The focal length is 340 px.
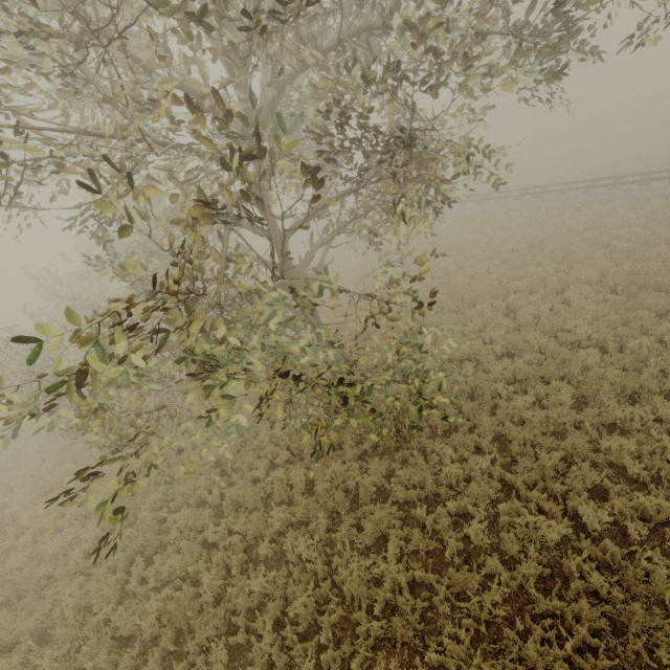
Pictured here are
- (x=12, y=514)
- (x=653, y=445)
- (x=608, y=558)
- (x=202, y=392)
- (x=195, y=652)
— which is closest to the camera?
(x=202, y=392)

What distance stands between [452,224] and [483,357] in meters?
14.8

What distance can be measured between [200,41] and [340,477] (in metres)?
8.37

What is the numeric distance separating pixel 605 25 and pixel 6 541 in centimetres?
1685

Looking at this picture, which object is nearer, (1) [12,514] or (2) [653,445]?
(2) [653,445]

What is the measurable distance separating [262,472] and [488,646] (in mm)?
5853

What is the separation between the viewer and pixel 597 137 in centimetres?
3177

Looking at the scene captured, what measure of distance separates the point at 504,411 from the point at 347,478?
423cm

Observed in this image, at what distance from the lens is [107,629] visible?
6.70 m

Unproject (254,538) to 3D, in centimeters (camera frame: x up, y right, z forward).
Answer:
(-475, -187, 781)

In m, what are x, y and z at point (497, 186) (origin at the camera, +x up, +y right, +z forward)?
(2.77, 3.04, 6.25)

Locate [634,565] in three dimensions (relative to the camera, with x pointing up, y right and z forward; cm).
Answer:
(-368, 478, 534)

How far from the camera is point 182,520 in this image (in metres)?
8.07

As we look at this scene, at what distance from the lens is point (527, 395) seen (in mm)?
8297

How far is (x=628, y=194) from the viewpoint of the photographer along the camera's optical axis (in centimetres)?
1788

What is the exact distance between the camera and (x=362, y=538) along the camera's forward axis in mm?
6777

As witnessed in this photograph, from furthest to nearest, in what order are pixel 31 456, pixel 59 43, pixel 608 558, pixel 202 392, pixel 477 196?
pixel 477 196, pixel 31 456, pixel 608 558, pixel 202 392, pixel 59 43

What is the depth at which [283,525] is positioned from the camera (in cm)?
779

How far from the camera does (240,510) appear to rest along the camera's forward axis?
8.41m

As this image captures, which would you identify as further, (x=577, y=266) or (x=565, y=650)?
(x=577, y=266)

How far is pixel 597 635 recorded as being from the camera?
16.5 ft

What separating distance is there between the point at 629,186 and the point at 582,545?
20.8m

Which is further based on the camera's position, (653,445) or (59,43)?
(653,445)
